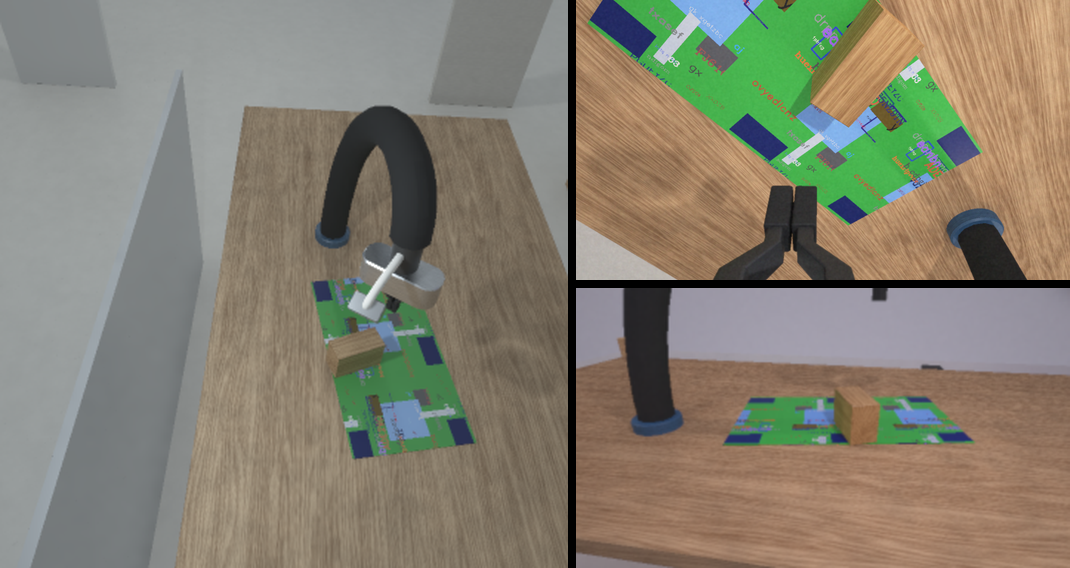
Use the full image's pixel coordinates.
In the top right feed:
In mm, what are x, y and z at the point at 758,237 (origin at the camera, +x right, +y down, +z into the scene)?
(-117, 179, 522)

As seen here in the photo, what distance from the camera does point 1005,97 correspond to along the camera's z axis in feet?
1.161

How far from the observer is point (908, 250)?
545 millimetres

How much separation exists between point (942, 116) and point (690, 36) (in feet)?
1.055

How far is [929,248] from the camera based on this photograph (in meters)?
0.542

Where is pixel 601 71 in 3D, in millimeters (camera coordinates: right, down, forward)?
(-262, -81, 339)

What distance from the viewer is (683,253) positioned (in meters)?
0.552

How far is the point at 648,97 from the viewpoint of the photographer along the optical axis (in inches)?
14.11

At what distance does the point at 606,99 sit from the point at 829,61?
0.289 m

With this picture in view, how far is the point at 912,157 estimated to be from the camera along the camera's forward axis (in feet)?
1.340

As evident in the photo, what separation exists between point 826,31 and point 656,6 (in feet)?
0.589

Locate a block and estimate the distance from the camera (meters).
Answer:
[862, 63], 0.253 meters

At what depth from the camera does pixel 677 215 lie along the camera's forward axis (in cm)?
48.7

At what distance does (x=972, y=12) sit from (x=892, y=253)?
0.443 metres

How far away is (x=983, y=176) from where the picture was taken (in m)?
0.433
